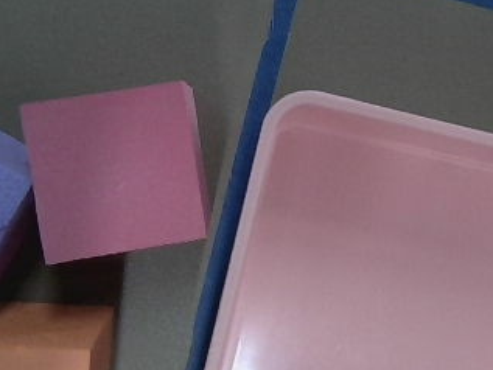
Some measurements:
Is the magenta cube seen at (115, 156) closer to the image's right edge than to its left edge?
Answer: no
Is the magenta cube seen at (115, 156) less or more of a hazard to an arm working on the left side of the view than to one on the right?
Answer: more
